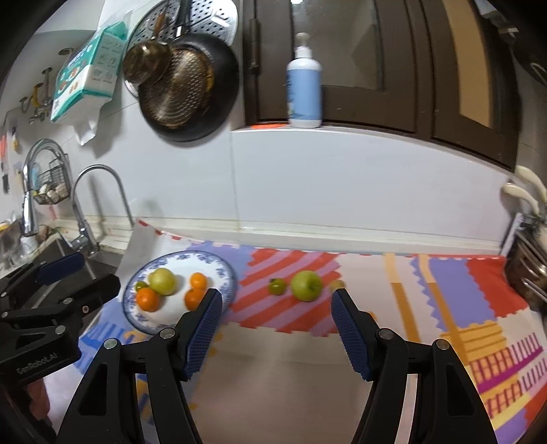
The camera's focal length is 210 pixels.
Tell me the distance from the camera to the loose apple near [307, 285]. (in mm)
Roughly 306 mm
Tell me the depth offset from the green apple near [163, 281] to point [117, 265]. (in mm)
Roughly 115 mm
Can you tell how far point [205, 331] is from the camera in mm?
Roughly 87 mm
How far off is point [451, 191] from whoever took this picture in mm?
Roughly 317 mm
